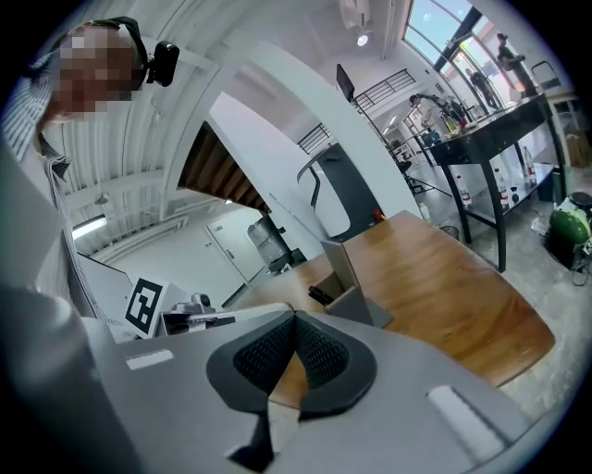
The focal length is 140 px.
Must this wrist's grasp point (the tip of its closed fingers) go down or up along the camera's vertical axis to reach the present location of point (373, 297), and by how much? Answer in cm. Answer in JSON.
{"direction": "down", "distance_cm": 6.5}

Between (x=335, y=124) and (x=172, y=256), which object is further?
(x=172, y=256)

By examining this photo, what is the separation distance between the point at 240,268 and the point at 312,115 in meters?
6.523

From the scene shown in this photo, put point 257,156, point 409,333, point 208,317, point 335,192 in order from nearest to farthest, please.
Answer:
point 208,317 → point 409,333 → point 335,192 → point 257,156

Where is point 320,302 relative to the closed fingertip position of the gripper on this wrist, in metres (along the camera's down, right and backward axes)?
(0.027, 0.038, -0.061)

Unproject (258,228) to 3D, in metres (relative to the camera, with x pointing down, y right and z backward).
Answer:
(-0.204, -0.705, -2.539)

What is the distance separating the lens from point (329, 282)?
24.1 cm

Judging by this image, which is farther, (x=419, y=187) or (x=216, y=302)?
(x=216, y=302)

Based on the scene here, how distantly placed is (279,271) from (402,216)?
238.5 cm

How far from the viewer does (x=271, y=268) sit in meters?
2.683

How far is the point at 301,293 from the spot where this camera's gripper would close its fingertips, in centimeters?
37.5

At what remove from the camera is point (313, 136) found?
527.5cm

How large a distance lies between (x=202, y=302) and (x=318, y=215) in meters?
1.438

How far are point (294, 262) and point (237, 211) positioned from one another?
3.010 metres

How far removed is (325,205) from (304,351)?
1.415 metres

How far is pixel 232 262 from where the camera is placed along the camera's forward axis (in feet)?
11.593

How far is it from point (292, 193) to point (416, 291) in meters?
1.595

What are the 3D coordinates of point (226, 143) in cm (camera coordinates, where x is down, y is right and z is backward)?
(-100.8, -74.3, -121.7)

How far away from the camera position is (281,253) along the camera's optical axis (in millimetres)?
2534

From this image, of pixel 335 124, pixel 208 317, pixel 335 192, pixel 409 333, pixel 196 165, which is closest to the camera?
pixel 208 317

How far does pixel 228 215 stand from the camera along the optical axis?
4042 mm

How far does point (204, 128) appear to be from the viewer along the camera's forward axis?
1.359 meters

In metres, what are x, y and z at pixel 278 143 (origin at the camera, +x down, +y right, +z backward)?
(-1.811, -0.330, -2.313)

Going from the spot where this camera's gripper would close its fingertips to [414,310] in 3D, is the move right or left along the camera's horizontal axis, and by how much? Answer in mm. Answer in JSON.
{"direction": "right", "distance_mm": 191}

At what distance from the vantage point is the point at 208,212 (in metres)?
3.541

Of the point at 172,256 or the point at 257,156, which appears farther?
the point at 172,256

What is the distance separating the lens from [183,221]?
8.756 feet
